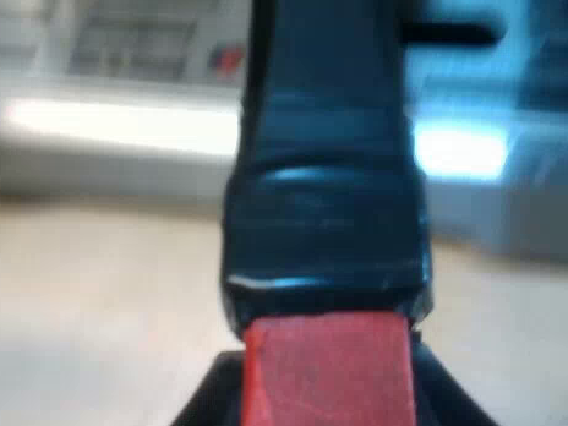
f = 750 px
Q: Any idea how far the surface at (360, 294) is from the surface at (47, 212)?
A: Approx. 21.6 centimeters
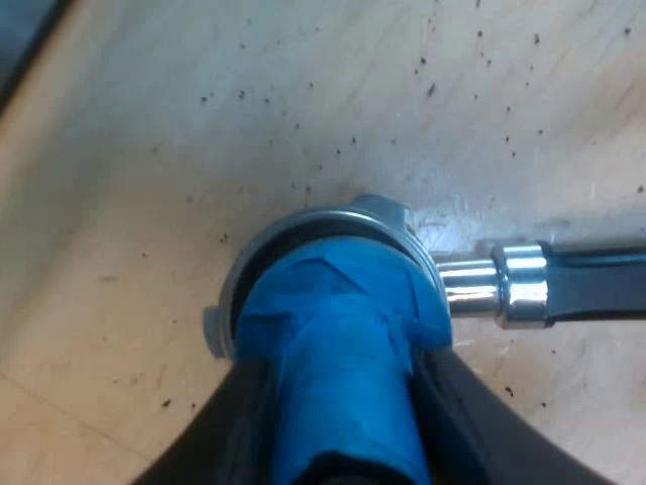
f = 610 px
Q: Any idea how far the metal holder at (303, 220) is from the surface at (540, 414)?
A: Approx. 10.4 centimeters
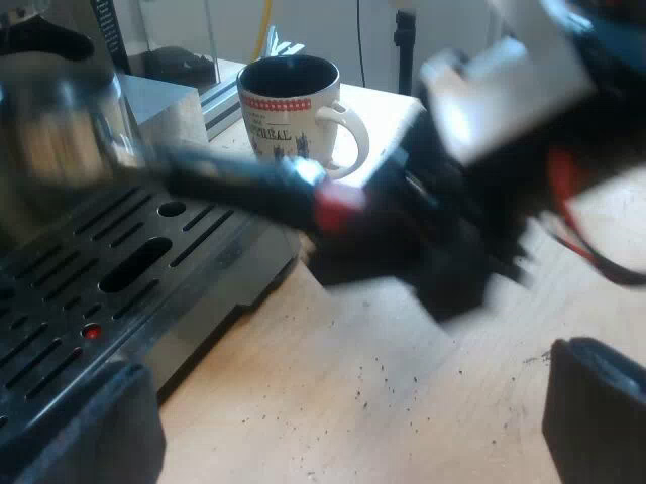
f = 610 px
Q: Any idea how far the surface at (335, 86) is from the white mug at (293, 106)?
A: Approx. 3.8 centimeters
